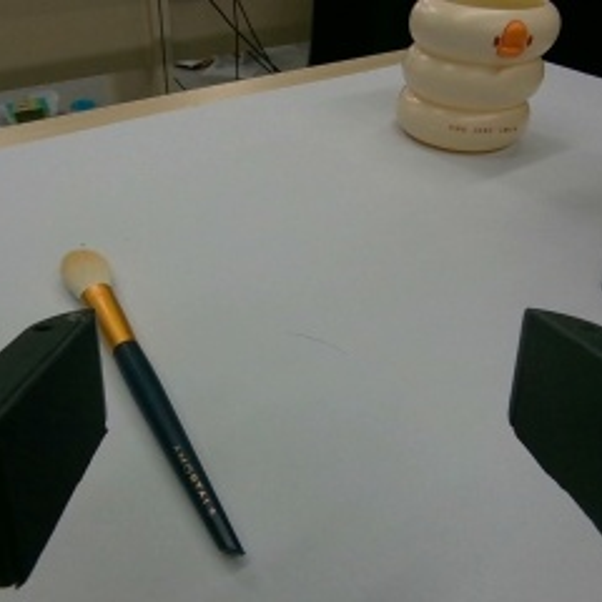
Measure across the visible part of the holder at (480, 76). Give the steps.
Actual span ≈ 9.6 cm
Edge pixels: (402, 63), (539, 81)
Span in pixels = √((539 - 402)² + (81 - 63)²) = 138 px
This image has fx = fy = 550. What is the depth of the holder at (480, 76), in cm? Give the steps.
Depth = focal length × actual span / span in pixels = 550 × 9.6 / 138 = 38.3 cm
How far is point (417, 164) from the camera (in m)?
0.398
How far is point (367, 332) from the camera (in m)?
0.255
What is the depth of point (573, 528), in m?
0.182
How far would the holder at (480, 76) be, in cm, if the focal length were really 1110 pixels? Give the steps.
Depth = focal length × actual span / span in pixels = 1110 × 9.6 / 138 = 77.2 cm
